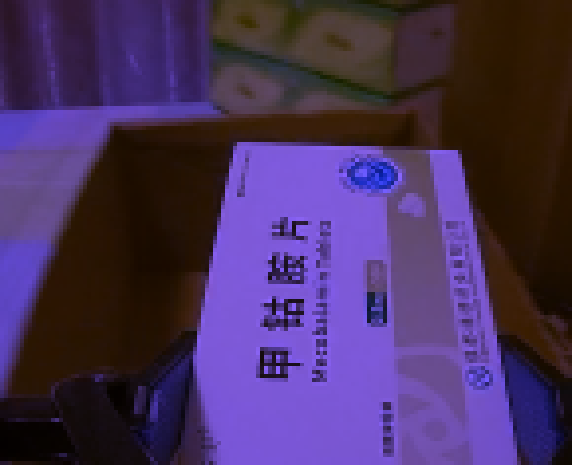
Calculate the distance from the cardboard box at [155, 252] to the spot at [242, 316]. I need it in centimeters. About 36.2 centimeters
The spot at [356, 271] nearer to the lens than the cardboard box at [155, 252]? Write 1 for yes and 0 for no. 1
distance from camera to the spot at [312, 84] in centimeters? About 62.7 centimeters
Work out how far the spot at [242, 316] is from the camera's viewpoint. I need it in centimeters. About 13.8 centimeters
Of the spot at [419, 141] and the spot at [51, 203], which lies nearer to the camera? The spot at [419, 141]
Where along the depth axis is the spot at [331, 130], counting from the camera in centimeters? About 43.8 centimeters
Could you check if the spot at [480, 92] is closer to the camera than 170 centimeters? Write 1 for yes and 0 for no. 1
